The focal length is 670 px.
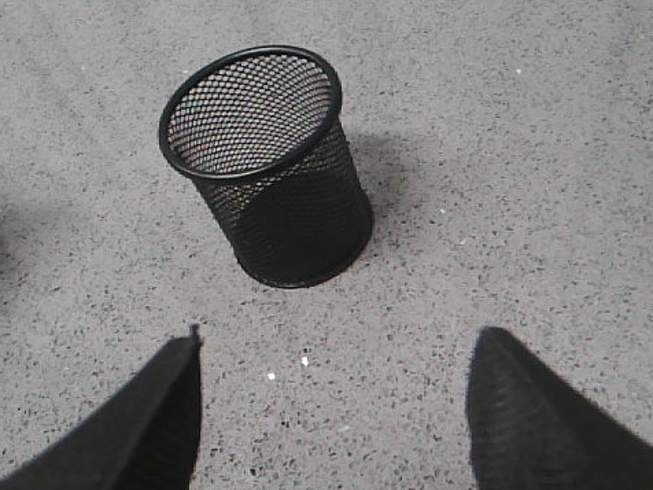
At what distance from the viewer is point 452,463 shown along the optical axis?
290 millimetres

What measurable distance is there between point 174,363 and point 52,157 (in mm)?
422

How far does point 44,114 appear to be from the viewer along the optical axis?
51.3cm

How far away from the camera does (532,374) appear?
95 millimetres

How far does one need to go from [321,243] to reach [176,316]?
0.09 meters

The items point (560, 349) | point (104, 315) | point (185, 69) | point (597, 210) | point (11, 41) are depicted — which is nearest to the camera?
point (560, 349)

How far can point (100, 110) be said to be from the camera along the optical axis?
0.50 meters

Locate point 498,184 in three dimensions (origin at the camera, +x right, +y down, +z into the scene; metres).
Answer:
(0.096, -0.033, 0.370)

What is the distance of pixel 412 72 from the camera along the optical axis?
443 millimetres

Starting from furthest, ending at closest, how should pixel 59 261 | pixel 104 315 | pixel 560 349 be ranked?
1. pixel 59 261
2. pixel 104 315
3. pixel 560 349

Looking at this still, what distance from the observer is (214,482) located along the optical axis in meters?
0.31

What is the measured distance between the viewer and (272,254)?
13.45 inches

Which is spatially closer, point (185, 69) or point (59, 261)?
point (59, 261)

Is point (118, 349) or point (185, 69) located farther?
point (185, 69)

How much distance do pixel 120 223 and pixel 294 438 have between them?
0.19 metres

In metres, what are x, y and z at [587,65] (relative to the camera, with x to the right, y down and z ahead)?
(0.161, -0.111, 0.407)

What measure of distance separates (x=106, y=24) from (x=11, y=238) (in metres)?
0.23

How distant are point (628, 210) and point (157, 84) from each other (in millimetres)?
341

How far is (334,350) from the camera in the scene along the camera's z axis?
0.33m

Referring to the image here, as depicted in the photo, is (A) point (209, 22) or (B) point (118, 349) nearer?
(B) point (118, 349)

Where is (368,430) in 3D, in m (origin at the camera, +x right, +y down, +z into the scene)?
(0.019, 0.082, 0.307)

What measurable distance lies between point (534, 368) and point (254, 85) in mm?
280

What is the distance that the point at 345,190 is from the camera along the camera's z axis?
334 millimetres
